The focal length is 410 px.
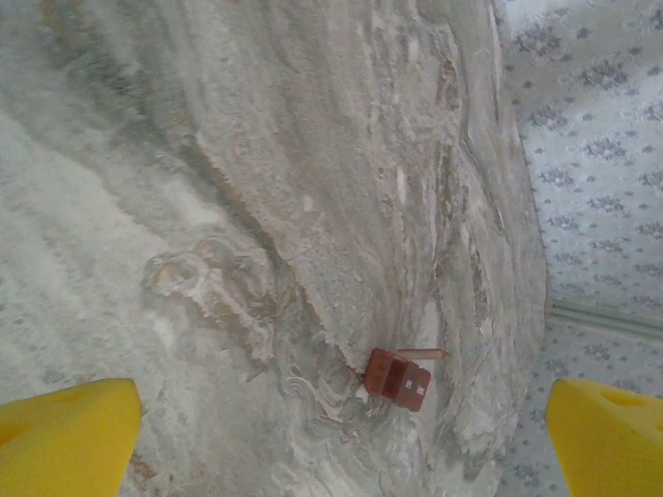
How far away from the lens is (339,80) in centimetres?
27.1

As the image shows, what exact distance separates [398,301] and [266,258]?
6.55 inches

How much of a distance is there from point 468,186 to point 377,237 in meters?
0.179

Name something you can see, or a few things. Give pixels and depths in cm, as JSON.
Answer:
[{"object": "containers", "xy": [398, 377], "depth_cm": 35.0}, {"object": "patterned wall", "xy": [591, 135], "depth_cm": 53.6}, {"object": "marble worktop", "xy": [259, 207], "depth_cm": 23.5}]

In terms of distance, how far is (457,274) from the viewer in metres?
0.467

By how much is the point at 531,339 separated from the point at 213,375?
0.721m

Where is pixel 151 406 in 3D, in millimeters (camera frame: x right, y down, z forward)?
(-92, 79, 201)

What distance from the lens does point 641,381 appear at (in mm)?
796

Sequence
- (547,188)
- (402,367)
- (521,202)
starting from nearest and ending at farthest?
(402,367)
(521,202)
(547,188)

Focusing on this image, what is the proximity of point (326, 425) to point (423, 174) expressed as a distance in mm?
231

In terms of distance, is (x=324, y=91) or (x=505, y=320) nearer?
(x=324, y=91)

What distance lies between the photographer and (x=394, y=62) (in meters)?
0.315

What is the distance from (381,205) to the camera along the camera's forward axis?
1.085ft

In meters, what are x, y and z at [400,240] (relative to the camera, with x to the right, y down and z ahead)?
(0.056, -0.007, 0.360)

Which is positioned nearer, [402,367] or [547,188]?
[402,367]

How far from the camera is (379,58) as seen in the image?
300mm

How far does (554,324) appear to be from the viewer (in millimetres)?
934

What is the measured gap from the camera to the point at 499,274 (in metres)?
0.582
